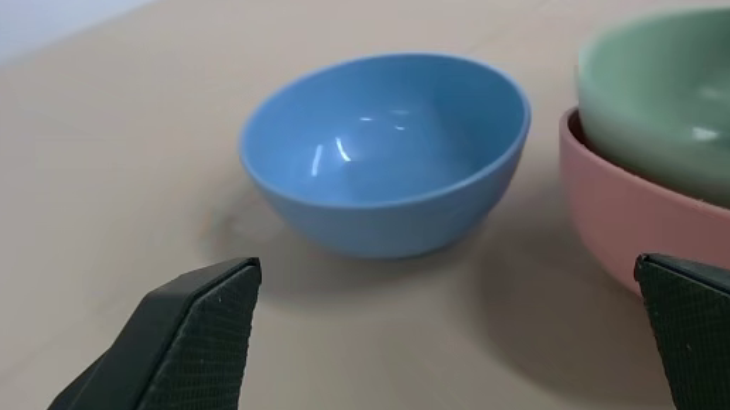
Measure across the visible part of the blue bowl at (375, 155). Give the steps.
Actual size ≈ 11.6 cm
Edges: (241, 155), (519, 155)
Apparent size = 519 - 241 = 278 px
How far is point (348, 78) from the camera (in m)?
0.297
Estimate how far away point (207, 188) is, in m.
0.312
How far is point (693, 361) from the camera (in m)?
0.083
